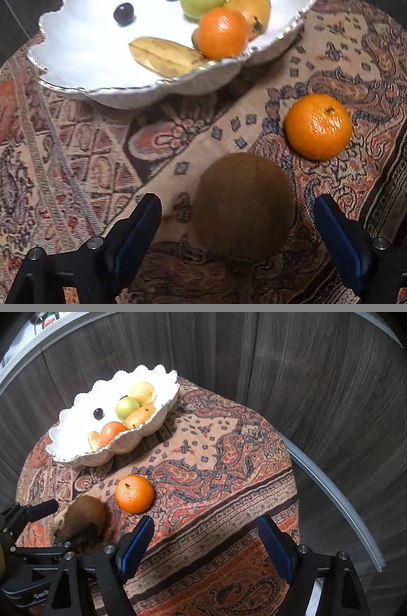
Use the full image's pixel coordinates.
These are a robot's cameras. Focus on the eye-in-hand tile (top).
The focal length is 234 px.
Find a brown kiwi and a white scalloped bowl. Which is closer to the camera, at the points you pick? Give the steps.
Brown kiwi: at (244, 205), depth ≈ 10.8 cm
White scalloped bowl: at (88, 63), depth ≈ 18.8 cm
Comparison: 10.8 < 18.8
Answer: brown kiwi
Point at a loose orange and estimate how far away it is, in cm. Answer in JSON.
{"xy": [318, 128], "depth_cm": 14.1}
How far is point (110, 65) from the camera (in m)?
0.20
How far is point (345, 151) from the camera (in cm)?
16.7
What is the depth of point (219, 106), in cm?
18.8
